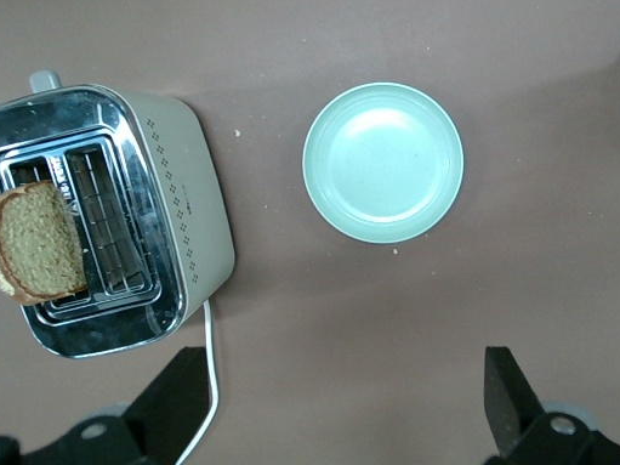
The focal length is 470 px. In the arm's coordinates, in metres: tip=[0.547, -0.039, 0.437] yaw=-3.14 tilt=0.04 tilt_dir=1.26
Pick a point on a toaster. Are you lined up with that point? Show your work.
Toaster: pixel (126, 158)
Going straight down, the gripper lands at: (374, 185)
Error right in the picture ≈ -0.218 m
Error up in the picture ≈ 0.053 m
Picture right, in the arm's axes = (cos(yaw), sin(yaw)) = (cos(-3.14), sin(-3.14)) = (-1.000, -0.002)
Picture up, in the arm's axes = (-sin(yaw), cos(yaw)) = (0.002, -1.000)
Move = error right × picture right + error up × picture up = -0.218 × (-1.000, -0.002) + 0.053 × (0.002, -1.000) = (0.218, -0.053) m
Goal = tip + move = (0.547, -0.039) + (0.218, -0.053) = (0.765, -0.092) m
Distance to move = √(0.218² + (-0.053)²) = 0.224 m
Lined up (within 0.02 m)? 0.224 ≥ 0.02, so no
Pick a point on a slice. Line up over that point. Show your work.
Slice: pixel (32, 240)
Going straight down, the gripper lands at: (374, 185)
Error right in the picture ≈ -0.295 m
Error up in the picture ≈ -0.016 m
Picture right, in the arm's axes = (cos(yaw), sin(yaw)) = (cos(-3.14), sin(-3.14)) = (-1.000, -0.002)
Picture up, in the arm's axes = (-sin(yaw), cos(yaw)) = (0.002, -1.000)
Move = error right × picture right + error up × picture up = -0.295 × (-1.000, -0.002) + (-0.016) × (0.002, -1.000) = (0.295, 0.017) m
Goal = tip + move = (0.547, -0.039) + (0.295, 0.017) = (0.842, -0.022) m
Distance to move = √(0.295² + 0.017²) = 0.295 m
Lined up already (within 0.02 m)? 0.295 ≥ 0.02, so no
